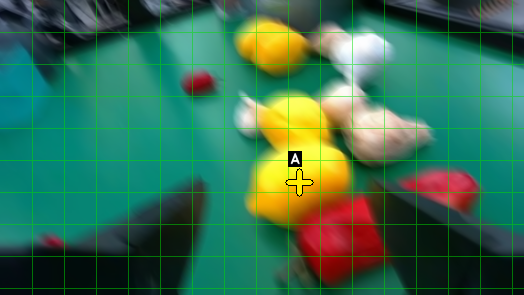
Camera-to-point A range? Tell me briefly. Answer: I'd say 163 millimeters.
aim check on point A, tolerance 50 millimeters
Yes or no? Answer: yes
